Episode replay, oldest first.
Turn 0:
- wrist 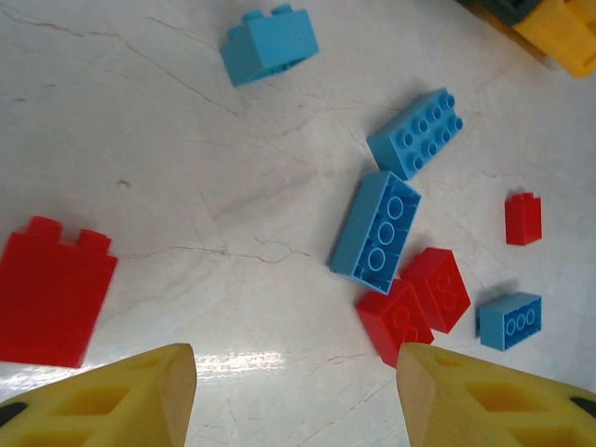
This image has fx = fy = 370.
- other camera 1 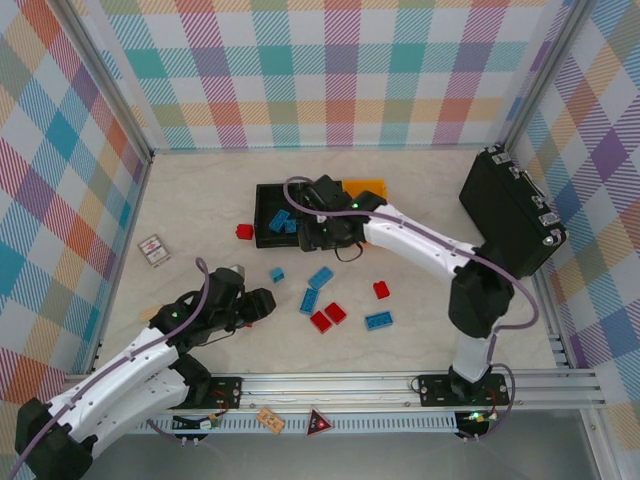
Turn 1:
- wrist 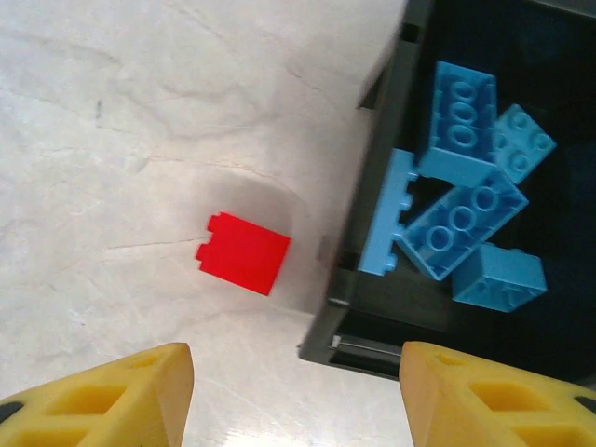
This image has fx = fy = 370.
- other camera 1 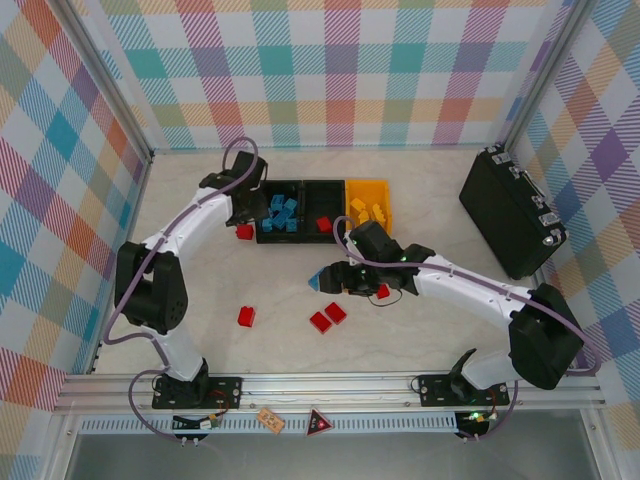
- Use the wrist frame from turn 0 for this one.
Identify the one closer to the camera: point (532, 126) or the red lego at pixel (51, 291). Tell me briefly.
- The red lego at pixel (51, 291).
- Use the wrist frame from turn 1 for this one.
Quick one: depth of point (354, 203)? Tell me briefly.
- Somewhere near 137mm.
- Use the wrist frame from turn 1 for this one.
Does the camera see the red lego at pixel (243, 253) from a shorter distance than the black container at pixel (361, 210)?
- no
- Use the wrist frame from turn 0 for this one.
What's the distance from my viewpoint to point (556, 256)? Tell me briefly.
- About 377mm.
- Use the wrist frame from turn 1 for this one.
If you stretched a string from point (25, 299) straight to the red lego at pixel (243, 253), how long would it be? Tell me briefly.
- Just about 138mm.
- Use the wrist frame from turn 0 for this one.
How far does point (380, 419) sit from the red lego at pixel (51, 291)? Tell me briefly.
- Just about 219mm.
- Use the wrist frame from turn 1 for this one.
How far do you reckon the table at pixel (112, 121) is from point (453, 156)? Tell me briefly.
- Somewhere around 188mm.
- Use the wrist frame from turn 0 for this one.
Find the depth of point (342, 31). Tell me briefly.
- 210mm or so.
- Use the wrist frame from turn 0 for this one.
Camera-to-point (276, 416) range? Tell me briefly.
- I'd estimate 200mm.
